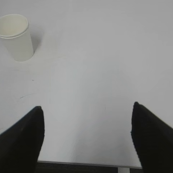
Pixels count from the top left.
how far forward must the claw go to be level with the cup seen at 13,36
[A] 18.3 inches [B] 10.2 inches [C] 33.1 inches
[B]
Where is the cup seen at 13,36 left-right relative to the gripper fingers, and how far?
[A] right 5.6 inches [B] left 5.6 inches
[B]
